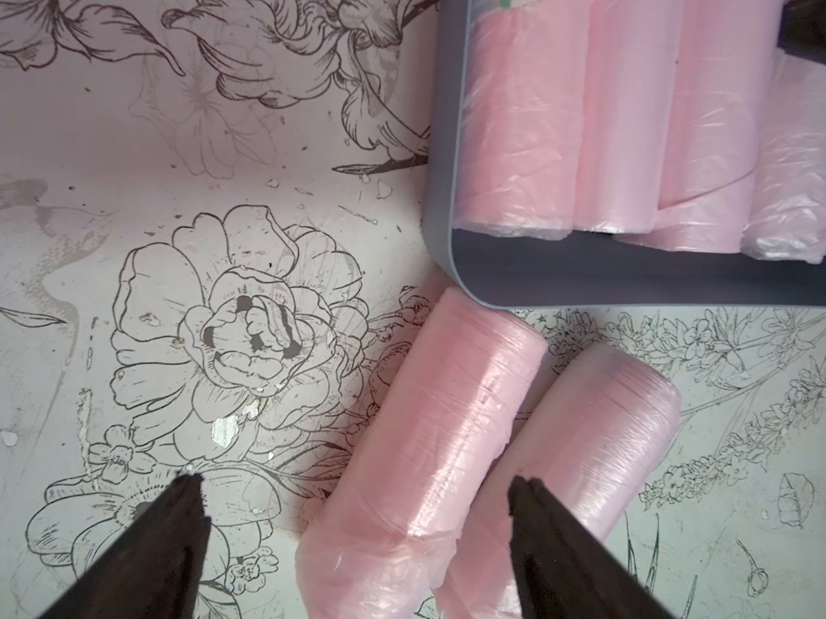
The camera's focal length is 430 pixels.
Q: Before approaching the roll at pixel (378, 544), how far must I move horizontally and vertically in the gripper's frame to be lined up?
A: 0.6 centimeters to the right / 7.3 centimeters down
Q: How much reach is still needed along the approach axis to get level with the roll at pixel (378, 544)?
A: 3.6 centimeters
